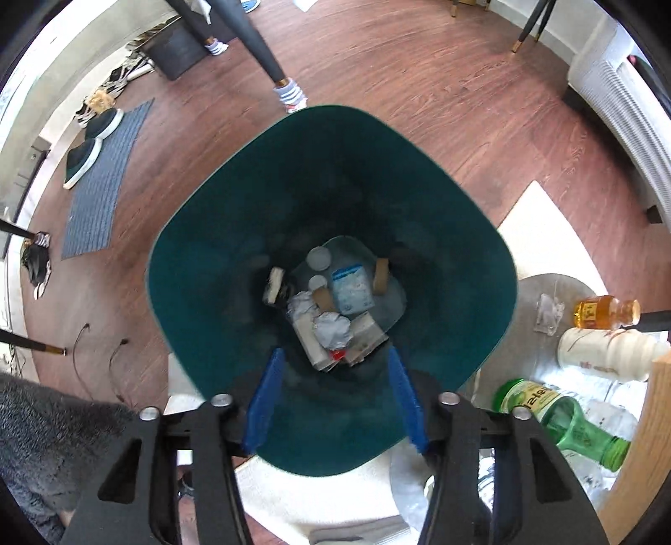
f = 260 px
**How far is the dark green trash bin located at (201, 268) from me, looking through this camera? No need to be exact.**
The dark green trash bin located at (201, 268) sits about 228 millimeters away.

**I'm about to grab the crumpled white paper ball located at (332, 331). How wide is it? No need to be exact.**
Just about 48 millimeters.

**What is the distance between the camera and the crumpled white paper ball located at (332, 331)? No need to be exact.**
It's 340 millimeters away.

